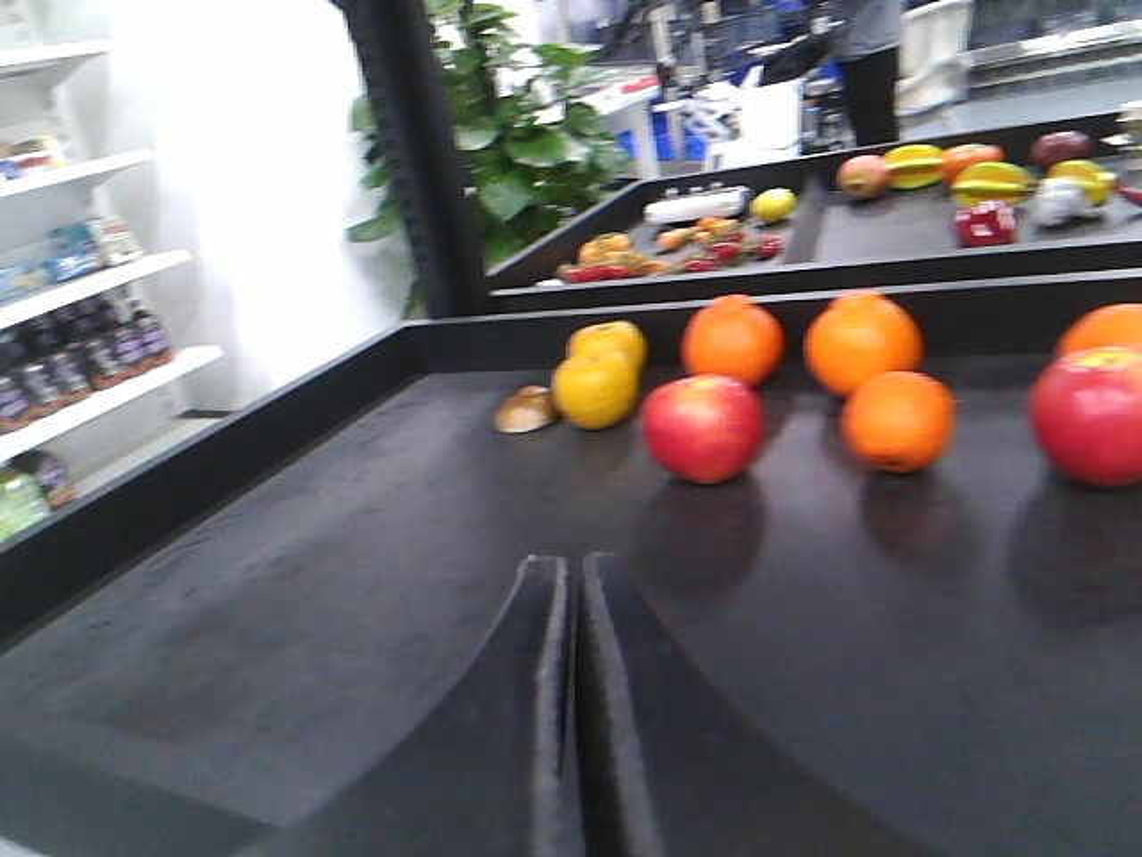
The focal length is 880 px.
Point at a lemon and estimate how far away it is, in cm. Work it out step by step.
Pixel: (596, 382)
Endpoints: (552, 390), (637, 390)
Size in the image = 637 − 552 = 85 px
Actual size ≈ 8.6 cm
Depth = focal length × actual size ÷ size in the image = 880 × 8.6 ÷ 85 = 89.0 cm
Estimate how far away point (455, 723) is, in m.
0.08
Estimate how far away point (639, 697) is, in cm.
8.3
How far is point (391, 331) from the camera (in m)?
1.15
